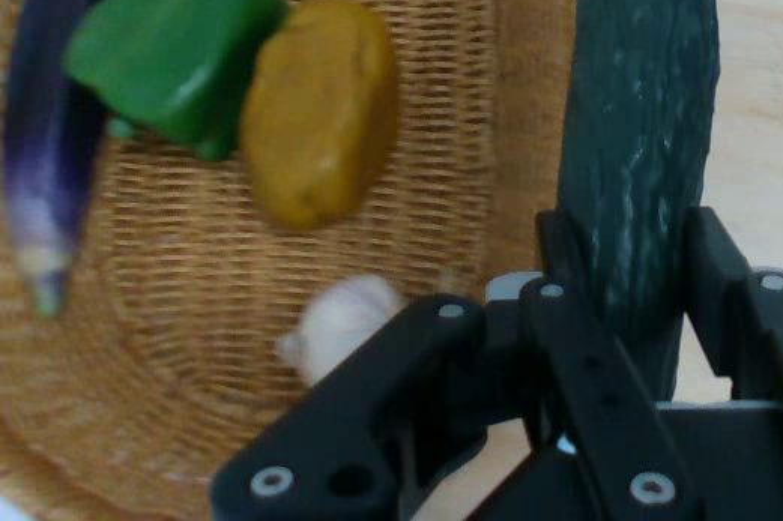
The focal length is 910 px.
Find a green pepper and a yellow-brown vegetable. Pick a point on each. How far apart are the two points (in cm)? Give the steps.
Green pepper: at (166, 48), depth ≈ 33.7 cm
Yellow-brown vegetable: at (319, 123), depth ≈ 32.9 cm
Offset in the image plane ≈ 6.4 cm
Depth offset = 33.7 - 32.9 = 0.8 cm
Distance = sqrt(offset in the image plane^2 + depth offset^2) = sqrt(6.4^2 + 0.8^2) = 6.4 cm
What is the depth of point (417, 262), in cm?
36.9
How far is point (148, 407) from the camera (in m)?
0.358
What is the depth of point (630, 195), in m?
0.182
